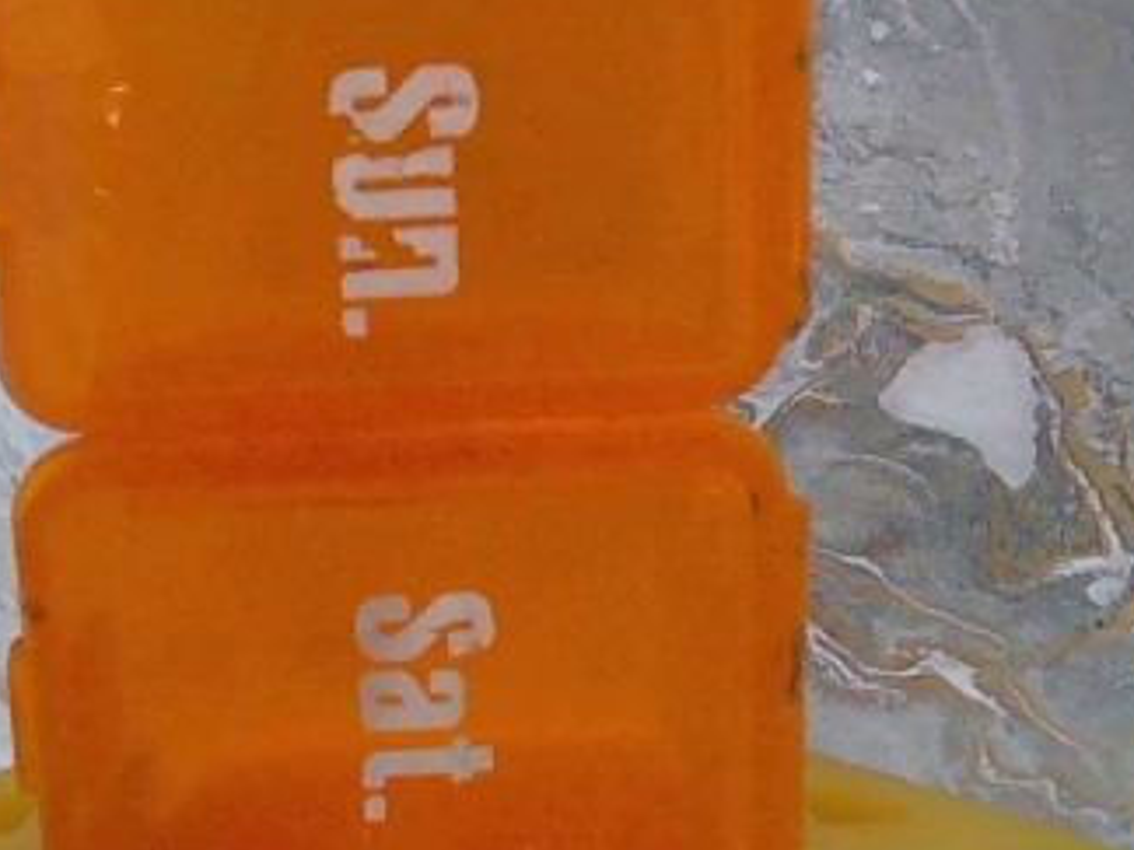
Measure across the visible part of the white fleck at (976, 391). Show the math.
True span ≈ 1.8 cm
Opposite edges: (915, 354), (1038, 428)
Apparent span = √((1038 - 915)² + (428 - 354)²) = 144 px
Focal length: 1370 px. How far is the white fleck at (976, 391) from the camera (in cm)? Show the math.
Depth = focal length · true span / apparent span = 1370 · 1.8 / 144 = 17.1 cm
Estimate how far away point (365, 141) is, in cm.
6.3
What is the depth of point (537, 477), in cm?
6.6
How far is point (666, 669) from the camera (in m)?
0.067
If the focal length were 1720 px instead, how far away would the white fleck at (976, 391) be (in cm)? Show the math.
Depth = focal length · true span / apparent span = 1720 · 1.8 / 144 = 21.5 cm
